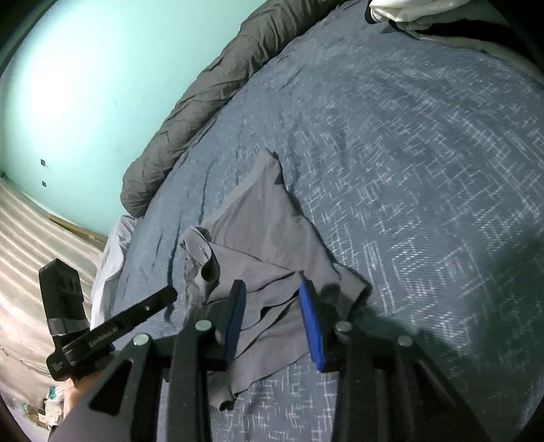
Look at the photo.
Is the gap between the camera and the surface at [258, 319] smaller than 40 cm? True or false?
=> True.
Give me the direct distance from the surface at [258, 319] to the surface at [261, 379].
=> ~5.2 cm.
What's the spatial distance between the surface at [122, 322] and the surface at [417, 173]?
=> ~25.2 cm.
The surface at [388, 129] is how far from the camera?
=> ~14.2 cm.
I need to know which of the surface at [338, 67] and the surface at [122, 322] is farther from the camera.
=> The surface at [338, 67].
Let me know how far beyond the surface at [417, 173] the surface at [261, 379] sits along the viewing direction.
=> ~2.3 cm.
depth from camera for the surface at [148, 323]
=> ~39.8 cm.
